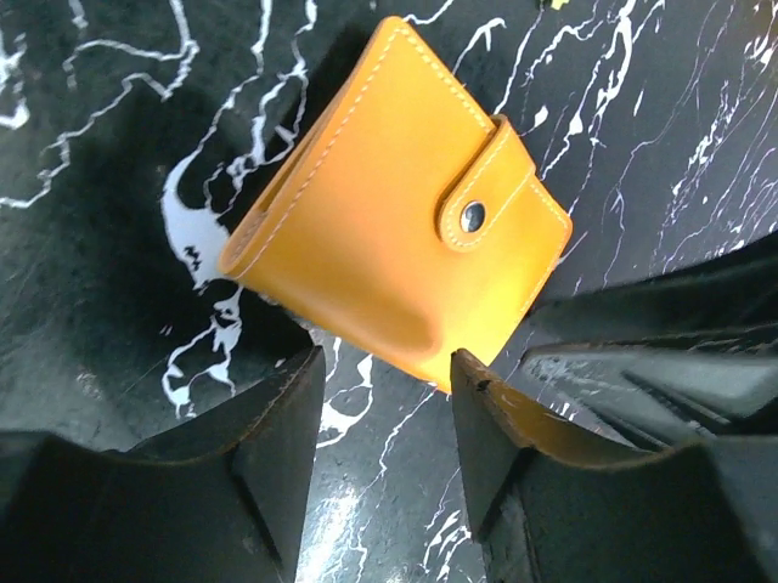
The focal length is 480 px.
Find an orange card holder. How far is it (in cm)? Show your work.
Pixel: (406, 230)
Edges: (337, 334), (489, 117)
Size in pixels = √((489 − 337)² + (334 − 117)²) = 265 px
True size ≈ 7.6 cm
Distance = focal length × true size / size in pixels = 480 × 7.6 / 265 = 13.8 cm
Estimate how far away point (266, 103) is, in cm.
11.4
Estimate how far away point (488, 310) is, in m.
0.16
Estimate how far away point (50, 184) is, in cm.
9.7
